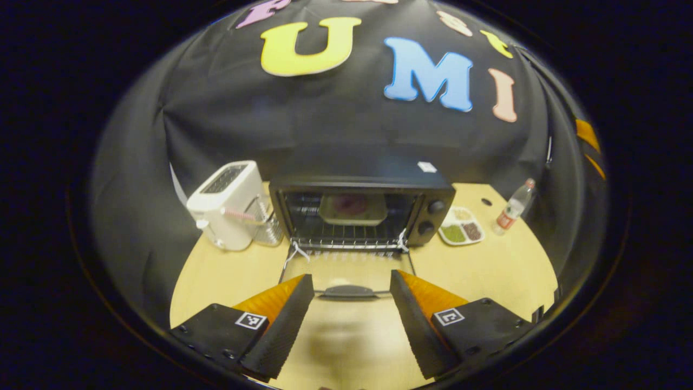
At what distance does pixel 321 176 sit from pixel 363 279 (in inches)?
9.66

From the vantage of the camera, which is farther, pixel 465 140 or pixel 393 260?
pixel 465 140

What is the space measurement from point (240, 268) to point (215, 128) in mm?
539

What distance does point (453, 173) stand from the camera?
2.050ft

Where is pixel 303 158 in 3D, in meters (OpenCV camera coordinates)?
(-0.096, -0.100, 0.363)

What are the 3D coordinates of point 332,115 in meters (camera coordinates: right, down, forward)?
(-0.045, -0.290, 0.469)

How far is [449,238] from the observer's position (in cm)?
39.7

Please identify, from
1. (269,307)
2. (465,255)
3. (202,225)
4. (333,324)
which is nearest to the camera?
(269,307)

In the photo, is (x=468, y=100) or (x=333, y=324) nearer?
(x=333, y=324)

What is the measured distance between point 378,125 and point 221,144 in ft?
1.85

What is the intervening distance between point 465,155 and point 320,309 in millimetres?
752

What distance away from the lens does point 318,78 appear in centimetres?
38.4

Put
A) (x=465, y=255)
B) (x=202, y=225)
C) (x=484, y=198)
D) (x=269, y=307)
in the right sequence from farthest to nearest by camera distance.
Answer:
(x=484, y=198), (x=465, y=255), (x=202, y=225), (x=269, y=307)

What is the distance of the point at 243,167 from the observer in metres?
0.41

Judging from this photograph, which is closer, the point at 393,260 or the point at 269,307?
the point at 269,307

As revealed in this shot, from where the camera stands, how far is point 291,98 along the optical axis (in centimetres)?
42.0

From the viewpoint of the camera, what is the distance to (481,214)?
18.93 inches

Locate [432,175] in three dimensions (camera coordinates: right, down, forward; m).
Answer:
(0.168, -0.053, 0.309)

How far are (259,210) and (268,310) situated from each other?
0.39m

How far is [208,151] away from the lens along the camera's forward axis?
49.5 cm

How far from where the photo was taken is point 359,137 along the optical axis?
525 millimetres

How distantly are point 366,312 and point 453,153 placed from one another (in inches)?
25.90

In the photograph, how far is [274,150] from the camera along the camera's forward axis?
1.746 feet
